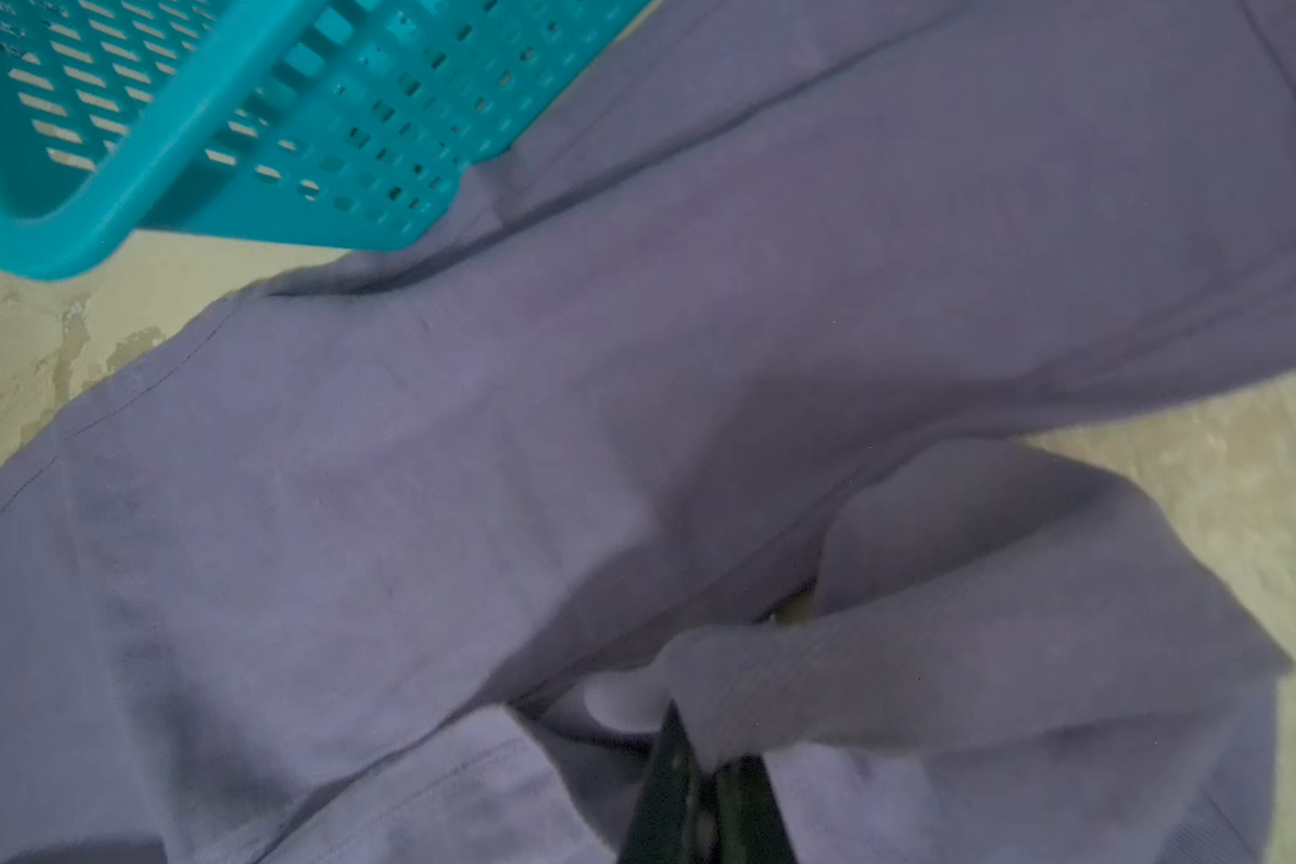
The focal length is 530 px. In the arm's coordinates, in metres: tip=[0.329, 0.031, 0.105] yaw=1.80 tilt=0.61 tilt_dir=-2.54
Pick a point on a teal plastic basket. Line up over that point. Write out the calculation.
Teal plastic basket: at (200, 151)
Spot straight below the gripper: (769, 622)
Gap right in the picture ≈ -0.112 m
Gap up in the picture ≈ 0.109 m
Picture right, in the arm's axes = (cos(yaw), sin(yaw)) = (cos(1.80), sin(1.80)) = (-0.227, 0.974)
Picture up, in the arm's axes = (-sin(yaw), cos(yaw)) = (-0.974, -0.227)
Move = gap right × picture right + gap up × picture up = -0.112 × (-0.227, 0.974) + 0.109 × (-0.974, -0.227) = (-0.081, -0.134) m
Target = tip + move = (0.329, 0.031) + (-0.081, -0.134) = (0.248, -0.103) m
Length of the move = √((-0.081)² + (-0.134)²) = 0.157 m
Lined up before moving (within 0.02 m)? 0.157 ≥ 0.02, so no
